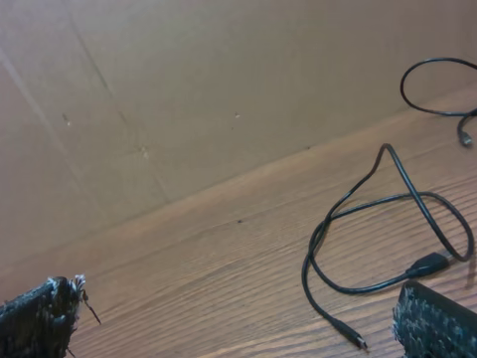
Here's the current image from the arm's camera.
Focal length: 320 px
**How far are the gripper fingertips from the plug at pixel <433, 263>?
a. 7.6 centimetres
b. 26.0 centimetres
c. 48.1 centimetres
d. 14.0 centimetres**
b.

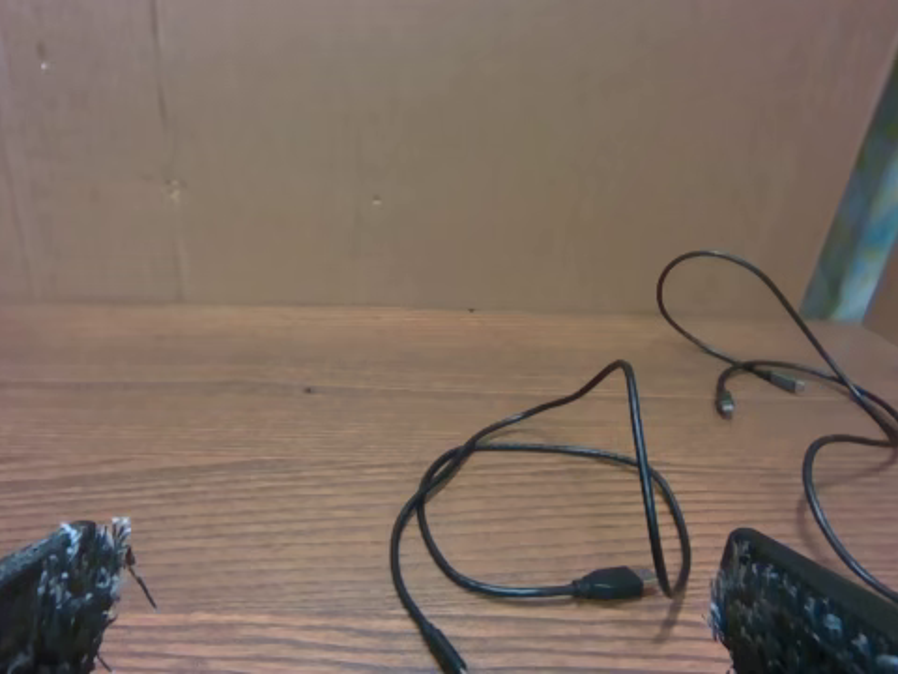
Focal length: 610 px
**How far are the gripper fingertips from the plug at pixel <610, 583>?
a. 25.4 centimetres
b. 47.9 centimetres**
a.

